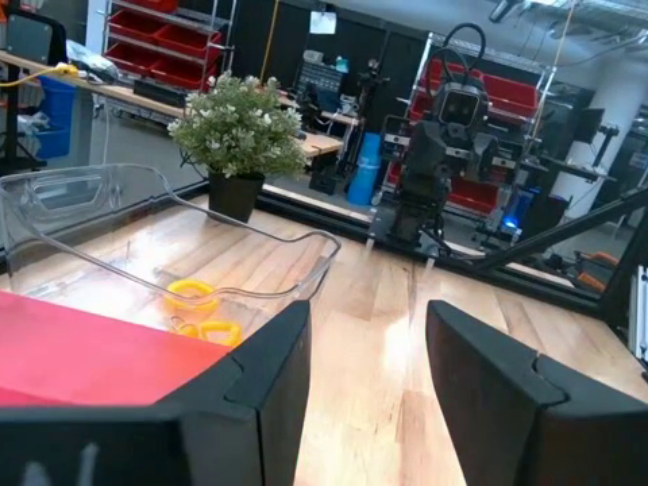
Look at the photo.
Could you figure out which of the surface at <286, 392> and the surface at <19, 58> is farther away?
surface at <19, 58>
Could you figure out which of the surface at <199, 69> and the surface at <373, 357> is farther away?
surface at <199, 69>
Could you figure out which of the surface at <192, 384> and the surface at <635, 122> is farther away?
surface at <635, 122>
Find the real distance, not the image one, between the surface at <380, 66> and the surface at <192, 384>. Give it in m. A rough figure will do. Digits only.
3.8
